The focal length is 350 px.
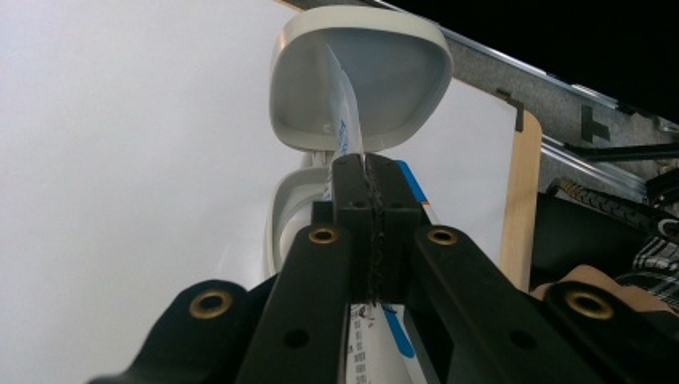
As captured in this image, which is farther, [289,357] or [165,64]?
[165,64]

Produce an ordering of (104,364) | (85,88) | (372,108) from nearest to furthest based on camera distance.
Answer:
(372,108), (104,364), (85,88)

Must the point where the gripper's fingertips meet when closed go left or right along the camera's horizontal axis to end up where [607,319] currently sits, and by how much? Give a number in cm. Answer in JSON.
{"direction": "right", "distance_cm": 3.6}

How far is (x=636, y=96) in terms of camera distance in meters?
1.290

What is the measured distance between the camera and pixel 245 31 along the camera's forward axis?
348 millimetres

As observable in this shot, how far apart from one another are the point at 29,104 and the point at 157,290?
182 millimetres

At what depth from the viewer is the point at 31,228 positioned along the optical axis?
9.14 inches

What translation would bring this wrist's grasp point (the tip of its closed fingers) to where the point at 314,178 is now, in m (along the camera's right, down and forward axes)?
(-0.023, -0.009, 0.072)

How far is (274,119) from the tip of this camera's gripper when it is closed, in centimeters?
7.1

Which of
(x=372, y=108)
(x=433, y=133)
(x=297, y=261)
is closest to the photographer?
(x=297, y=261)

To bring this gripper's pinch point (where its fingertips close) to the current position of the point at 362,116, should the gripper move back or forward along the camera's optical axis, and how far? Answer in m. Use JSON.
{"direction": "forward", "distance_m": 0.057}

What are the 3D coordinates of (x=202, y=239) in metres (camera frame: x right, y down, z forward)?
(-0.100, 0.034, 0.254)

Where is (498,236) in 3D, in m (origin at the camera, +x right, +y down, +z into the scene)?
(0.145, 0.040, 0.315)

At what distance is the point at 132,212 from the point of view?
251 mm

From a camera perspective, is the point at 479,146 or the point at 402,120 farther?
the point at 479,146

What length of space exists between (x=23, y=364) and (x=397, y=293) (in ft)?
0.786

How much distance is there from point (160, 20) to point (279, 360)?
0.376 m

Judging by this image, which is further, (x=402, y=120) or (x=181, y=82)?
(x=181, y=82)

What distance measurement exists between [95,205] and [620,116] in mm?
1789

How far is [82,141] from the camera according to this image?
10.42 inches

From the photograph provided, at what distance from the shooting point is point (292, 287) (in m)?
0.063

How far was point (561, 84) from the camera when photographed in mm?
1382

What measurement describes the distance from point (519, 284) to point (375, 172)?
10.03 inches

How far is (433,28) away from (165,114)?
0.796 ft

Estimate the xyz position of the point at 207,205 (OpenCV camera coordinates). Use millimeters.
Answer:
(-101, 10, 265)

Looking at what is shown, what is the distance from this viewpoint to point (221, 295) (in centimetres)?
6.4

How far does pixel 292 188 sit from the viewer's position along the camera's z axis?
0.586 feet
